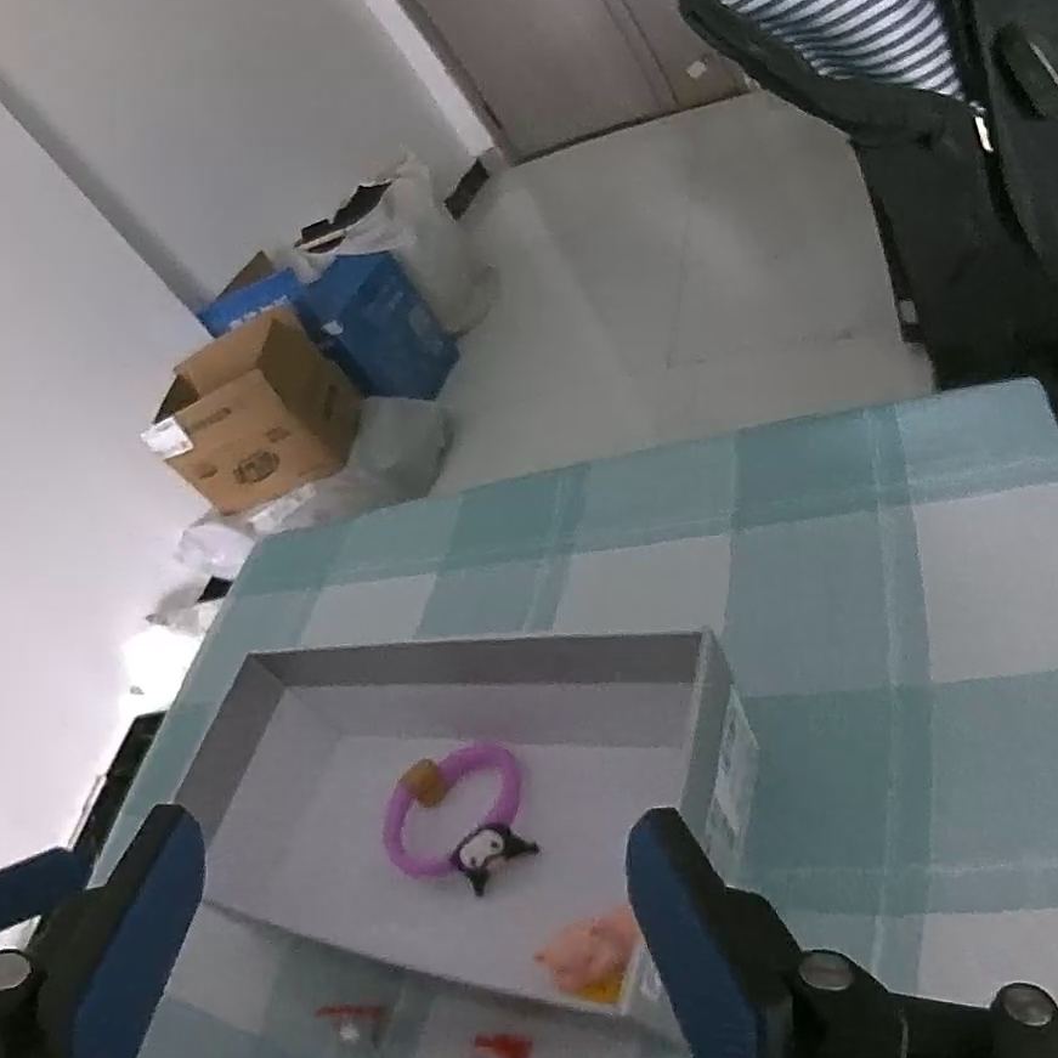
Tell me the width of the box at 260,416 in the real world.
I'd put it at 29.2 centimetres.
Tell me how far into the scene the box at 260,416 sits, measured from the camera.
The depth is 103.9 centimetres.
